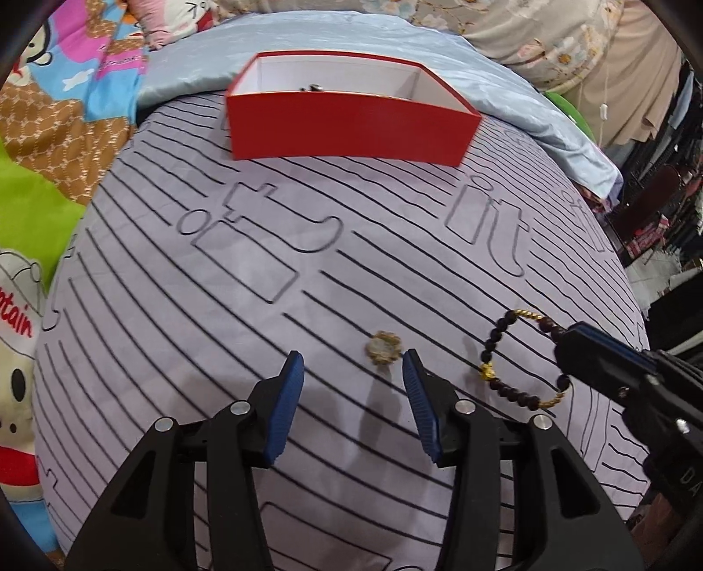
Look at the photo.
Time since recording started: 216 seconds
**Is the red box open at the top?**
Yes, the red box is open at the top.

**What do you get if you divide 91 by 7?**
It's 13

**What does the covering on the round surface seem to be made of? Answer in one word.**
Fabric

**From the camera's point of view, which is nearer: the red box at pixel (346, 118) or the small round gold brooch at pixel (383, 348)?**
The small round gold brooch

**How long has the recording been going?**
216 seconds

**will need to grip the small round gold brooch at pixel (383, 348), how wide is it**
20 mm

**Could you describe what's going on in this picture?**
A black gripper with two open fingers is reaching over a round surface covered in pale fabric with dark lines. A small round gold-coloured item sits between the fingers, with a black and gold beaded bracelet to the right and an open red box with a white inside at the back. Colourful printed fabric and other cloth surround the surface.

